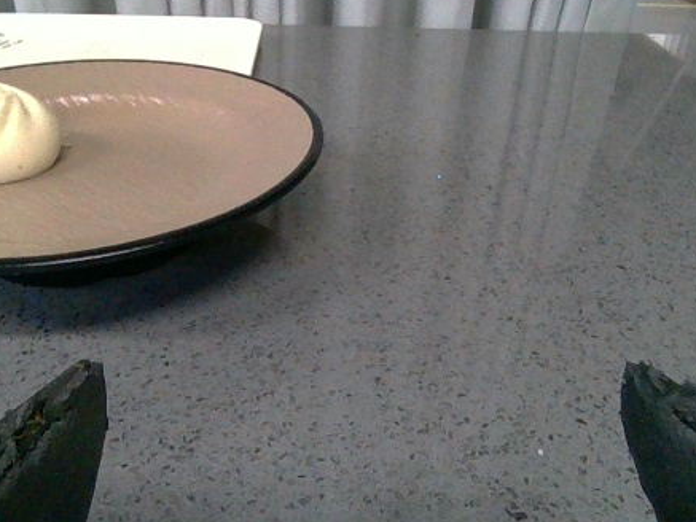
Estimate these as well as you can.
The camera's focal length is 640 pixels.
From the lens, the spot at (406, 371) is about 228 millimeters away.
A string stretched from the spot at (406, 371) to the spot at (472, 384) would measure 23 millimeters.
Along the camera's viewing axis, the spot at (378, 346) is 239 millimeters out.
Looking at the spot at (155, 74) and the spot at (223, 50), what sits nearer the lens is the spot at (155, 74).
